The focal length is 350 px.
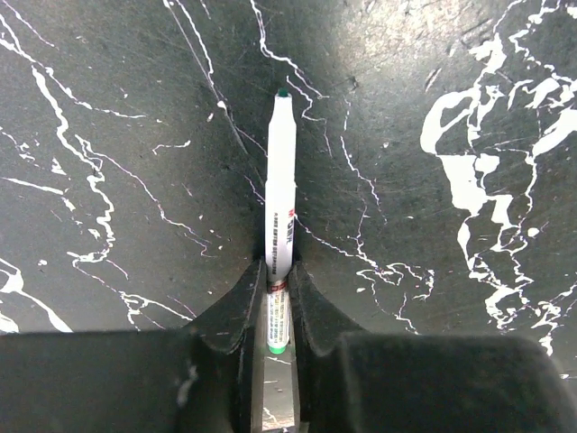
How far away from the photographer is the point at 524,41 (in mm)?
93

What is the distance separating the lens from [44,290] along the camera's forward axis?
0.158 meters

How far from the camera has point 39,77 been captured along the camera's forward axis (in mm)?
98

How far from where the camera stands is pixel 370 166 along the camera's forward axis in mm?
118

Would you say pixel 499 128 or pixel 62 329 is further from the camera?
pixel 62 329

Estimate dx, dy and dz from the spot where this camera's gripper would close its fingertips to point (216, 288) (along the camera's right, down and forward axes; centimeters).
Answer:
(-2.7, 1.2, 0.8)

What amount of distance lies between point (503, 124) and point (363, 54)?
0.051 m

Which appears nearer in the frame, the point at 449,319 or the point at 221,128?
the point at 221,128

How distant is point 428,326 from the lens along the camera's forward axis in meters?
0.179

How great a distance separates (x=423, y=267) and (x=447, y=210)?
1.22 inches

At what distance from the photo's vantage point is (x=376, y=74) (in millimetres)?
98

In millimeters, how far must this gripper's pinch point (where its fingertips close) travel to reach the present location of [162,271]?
49

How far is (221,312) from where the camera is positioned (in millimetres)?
88

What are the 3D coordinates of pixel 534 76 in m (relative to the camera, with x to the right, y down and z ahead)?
(0.071, -0.040, 0.099)

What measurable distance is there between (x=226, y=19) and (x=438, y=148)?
0.074 metres

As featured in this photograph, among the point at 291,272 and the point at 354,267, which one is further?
the point at 354,267

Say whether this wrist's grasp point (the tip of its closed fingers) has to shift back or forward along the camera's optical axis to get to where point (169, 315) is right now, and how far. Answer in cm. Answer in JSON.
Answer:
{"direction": "forward", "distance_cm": 2.1}

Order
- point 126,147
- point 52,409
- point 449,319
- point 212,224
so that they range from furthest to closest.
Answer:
point 449,319, point 212,224, point 126,147, point 52,409

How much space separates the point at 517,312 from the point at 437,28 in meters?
0.146

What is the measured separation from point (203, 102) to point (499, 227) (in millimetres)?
118

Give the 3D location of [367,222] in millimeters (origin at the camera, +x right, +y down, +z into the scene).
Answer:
(32, 1, 134)

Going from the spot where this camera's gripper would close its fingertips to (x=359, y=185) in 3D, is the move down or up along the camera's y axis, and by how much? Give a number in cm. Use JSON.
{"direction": "up", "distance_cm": 3.0}

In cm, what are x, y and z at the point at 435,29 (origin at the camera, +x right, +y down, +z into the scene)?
(4.0, -4.9, 9.1)

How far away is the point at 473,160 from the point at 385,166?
2.9 cm

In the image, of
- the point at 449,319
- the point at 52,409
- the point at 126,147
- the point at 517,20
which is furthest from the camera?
the point at 449,319

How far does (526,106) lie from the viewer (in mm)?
105

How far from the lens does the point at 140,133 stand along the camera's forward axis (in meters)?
0.109
